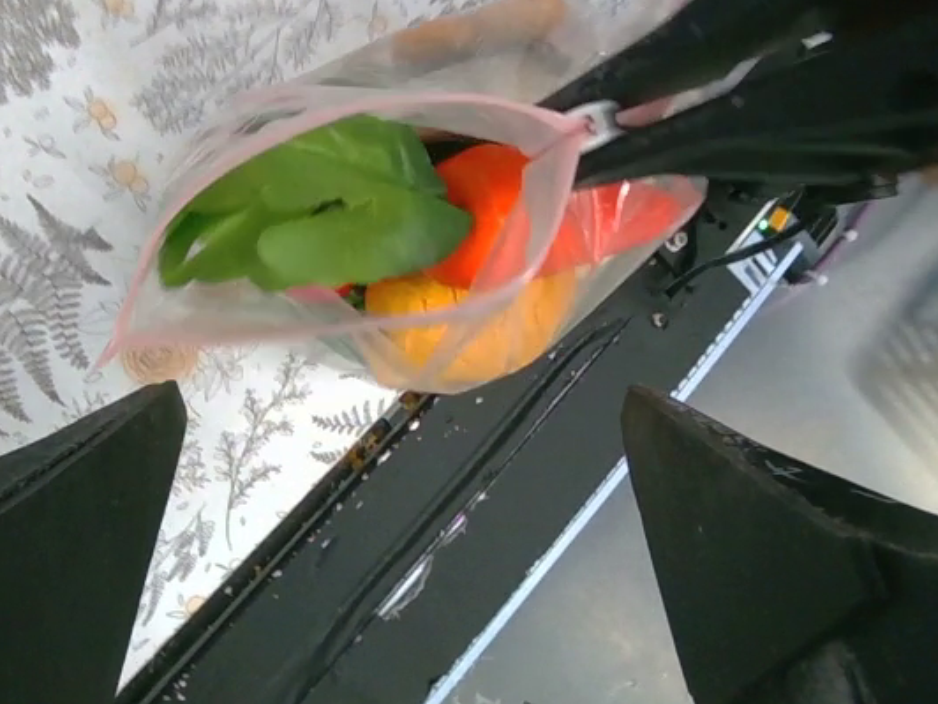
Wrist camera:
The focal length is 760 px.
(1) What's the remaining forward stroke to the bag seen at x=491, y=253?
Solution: 0.045 meters
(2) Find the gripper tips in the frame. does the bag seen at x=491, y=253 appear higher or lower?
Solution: Higher
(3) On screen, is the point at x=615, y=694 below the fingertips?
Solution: Yes
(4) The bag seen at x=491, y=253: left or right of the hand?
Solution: Right
